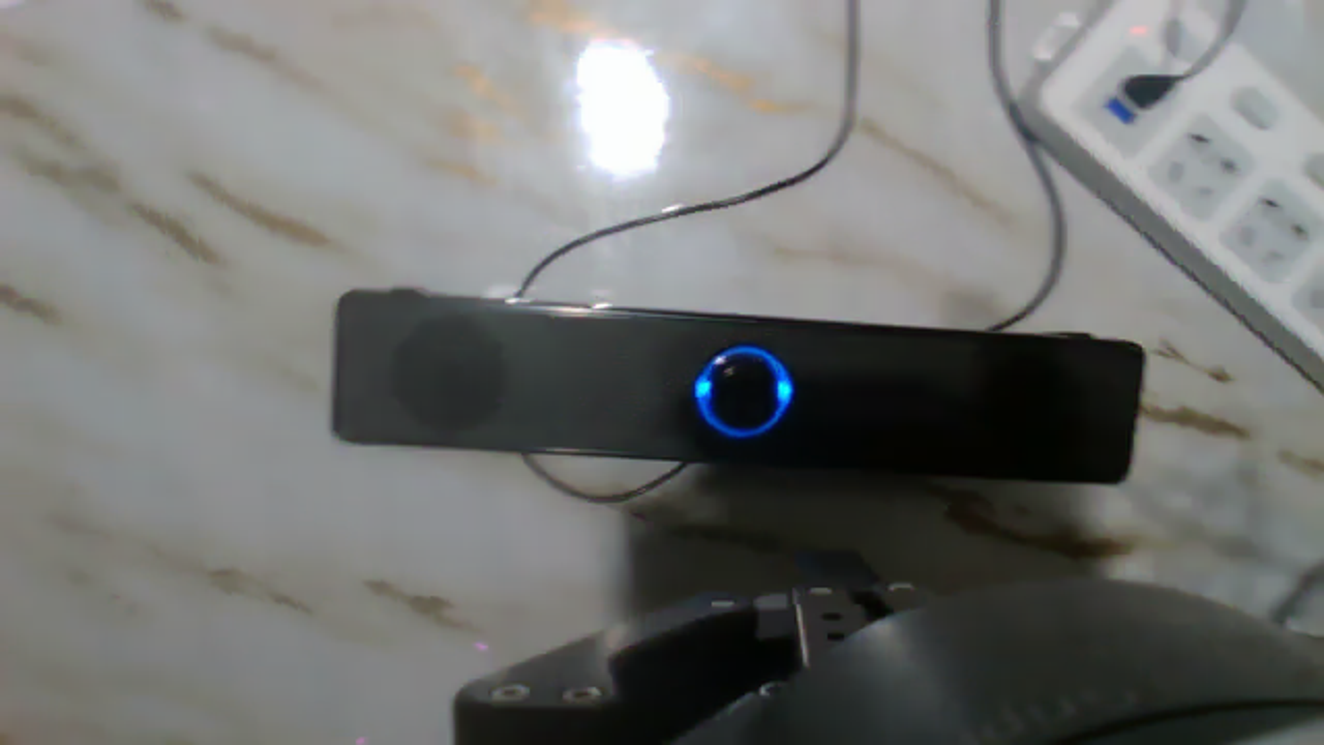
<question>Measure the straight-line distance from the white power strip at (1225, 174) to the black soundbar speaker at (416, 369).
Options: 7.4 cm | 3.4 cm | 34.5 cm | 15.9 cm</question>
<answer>34.5 cm</answer>
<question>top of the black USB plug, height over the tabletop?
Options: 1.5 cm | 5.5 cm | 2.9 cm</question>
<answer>2.9 cm</answer>
